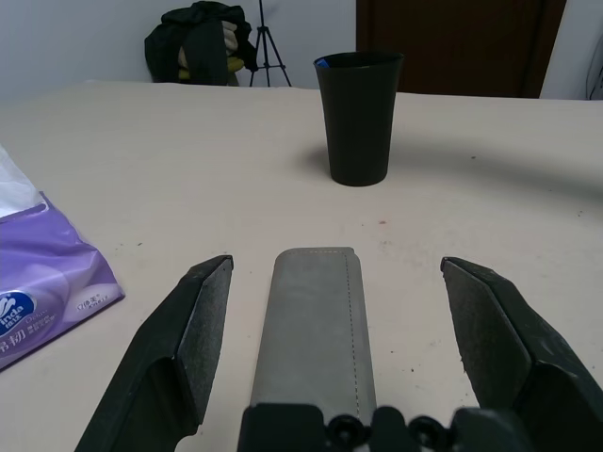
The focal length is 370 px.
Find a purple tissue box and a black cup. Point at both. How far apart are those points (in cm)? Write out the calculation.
Purple tissue box: at (57, 280), depth ≈ 22.1 cm
Black cup: at (356, 80), depth ≈ 30.7 cm
Difference across the image ≈ 24.9 cm
Depth difference = 30.7 − 22.1 = 8.6 cm
Total distance = √(difference across the image² + depth difference²) = √(24.9² + 8.6²) = 26.3 cm
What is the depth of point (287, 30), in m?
2.182
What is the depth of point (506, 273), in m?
0.252
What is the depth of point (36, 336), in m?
0.223
